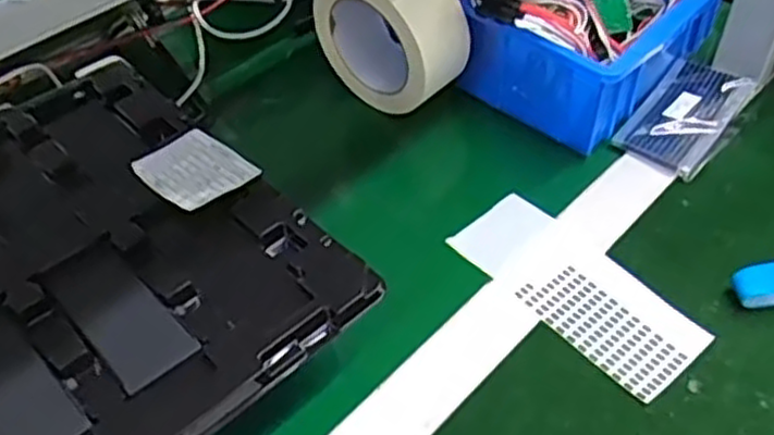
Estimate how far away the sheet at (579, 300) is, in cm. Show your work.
Edges: (478, 218), (682, 373)
Real size: about 16.1 cm
Size in the image = sqrt((682 - 478)^2 + (373 - 218)^2) = 256 px
Focal length: about 790 px
Distance = focal length * real size / size in the image = 790 * 16.1 / 256 = 49.7 cm
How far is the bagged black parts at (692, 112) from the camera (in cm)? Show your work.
Edges: (611, 143), (756, 84)
Real size: about 11.9 cm
Size in the image = sqrt((756 - 611)^2 + (143 - 84)^2) = 157 px
Distance = focal length * real size / size in the image = 790 * 11.9 / 157 = 59.9 cm
